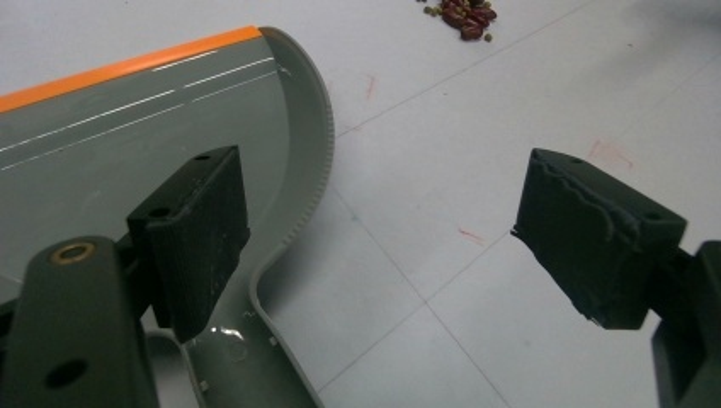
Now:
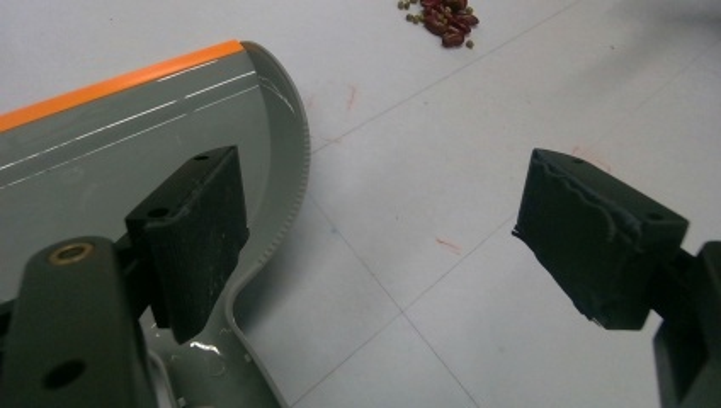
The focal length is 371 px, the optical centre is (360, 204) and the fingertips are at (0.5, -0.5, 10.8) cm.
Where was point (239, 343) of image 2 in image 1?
[264, 326]
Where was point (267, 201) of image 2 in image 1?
[287, 187]
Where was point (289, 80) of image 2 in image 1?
[312, 65]
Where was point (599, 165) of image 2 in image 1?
[614, 162]
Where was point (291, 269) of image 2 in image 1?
[312, 256]
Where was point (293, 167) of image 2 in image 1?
[313, 153]
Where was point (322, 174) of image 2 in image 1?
[341, 161]
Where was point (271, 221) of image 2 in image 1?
[291, 208]
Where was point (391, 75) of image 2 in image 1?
[410, 66]
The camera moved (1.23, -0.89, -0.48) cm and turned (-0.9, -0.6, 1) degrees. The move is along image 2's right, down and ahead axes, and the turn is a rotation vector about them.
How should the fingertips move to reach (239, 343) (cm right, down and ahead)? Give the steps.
Match in image 1: (264, 326)
Lens distortion: small
Corrected for the turn = (264, 326) rotated by (0.9, 0.6, -1) degrees = (271, 321)
Shift in x = 271 - 239 = 32 px
Pixels from centre = 271 - 360 = -89 px
Depth = (focal length * move right - pixels from centre * move ahead) / shift = (371 * 1.23 - (-89) * (-0.48)) / 32 = (456.33 - 42.72) / 32 = 413.61 / 32 = 12.9 cm
Right of the camera = (x - centre x) * depth / focal length = (239 - 360) * 12.9 / 371 = -4.2 cm
Down from the camera = (y - centre y) * depth / focal length = (343 - 204) * 12.9 / 371 = 4.8 cm
From the fingertips = (right, down, depth) - fingertips = (-4.2, 4.8, 12.9) - (0.5, -0.5, 10.8) = (-4.7, 5.3, 2.1) cm
Between the fingers? no
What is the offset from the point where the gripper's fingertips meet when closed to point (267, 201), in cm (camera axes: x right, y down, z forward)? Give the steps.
Match in image 1: (287, 187)
Lens distortion: small
Corrected for the turn = (287, 187) rotated by (0.9, 0.6, -1) degrees = (291, 182)
Shift in x = 291 - 267 = 24 px
Pixels from centre = 291 - 360 = -69 px
Depth = (focal length * move right - pixels from centre * move ahead) / shift = (371 * 1.23 - (-69) * (-0.48)) / 24 = (456.33 - 33.12) / 24 = 423.21 / 24 = 17.6 cm
Right of the camera = (x - centre x) * depth / focal length = (267 - 360) * 17.6 / 371 = -4.4 cm
Down from the camera = (y - centre y) * depth / focal length = (201 - 204) * 17.6 / 371 = -0.1 cm
From the fingertips = (right, down, depth) - fingertips = (-4.4, -0.1, 17.6) - (0.5, -0.5, 10.8) = (-4.9, 0.4, 6.8) cm
Between the fingers? no
